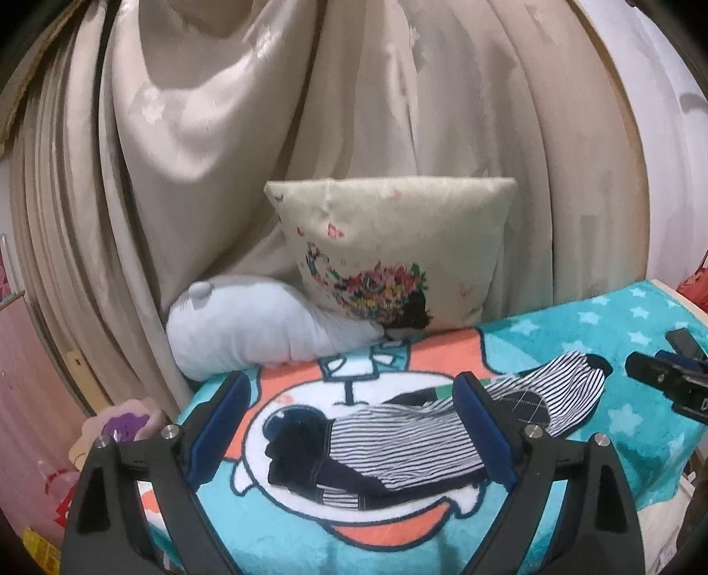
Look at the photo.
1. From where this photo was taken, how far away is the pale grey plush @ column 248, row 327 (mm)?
It's 453 mm away.
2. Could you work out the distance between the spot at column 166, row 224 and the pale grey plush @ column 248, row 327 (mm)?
About 256 mm apart.
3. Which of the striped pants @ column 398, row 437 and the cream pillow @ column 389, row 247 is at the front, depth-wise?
Should be the striped pants.
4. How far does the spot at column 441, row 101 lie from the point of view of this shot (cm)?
Looks like 38.2 cm.
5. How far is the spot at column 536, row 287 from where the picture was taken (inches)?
Close to 18.1 in.
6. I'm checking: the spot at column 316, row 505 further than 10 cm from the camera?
yes
